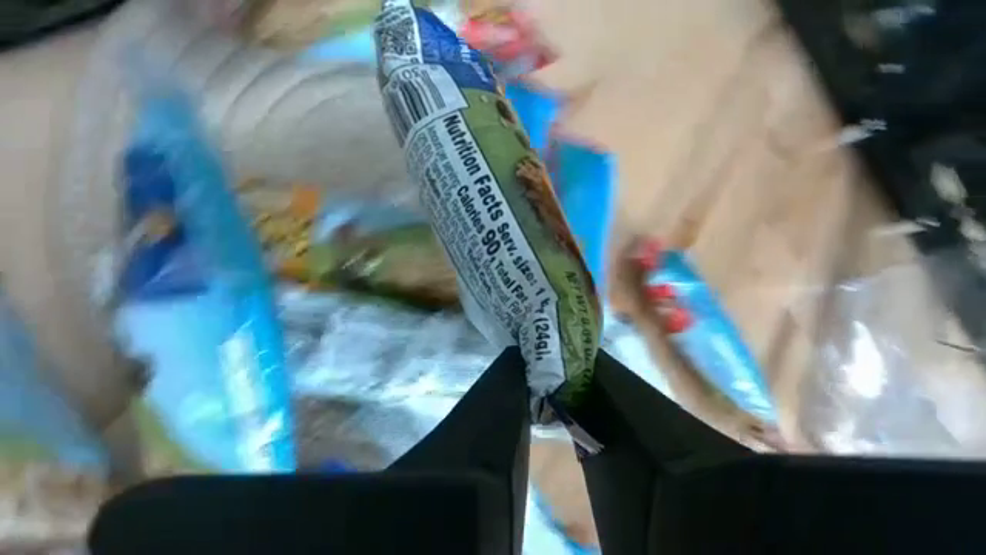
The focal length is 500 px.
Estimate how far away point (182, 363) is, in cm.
10.6
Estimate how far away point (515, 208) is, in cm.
10.1
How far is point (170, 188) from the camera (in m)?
0.105
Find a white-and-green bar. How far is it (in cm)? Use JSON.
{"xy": [486, 216], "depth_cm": 10.1}
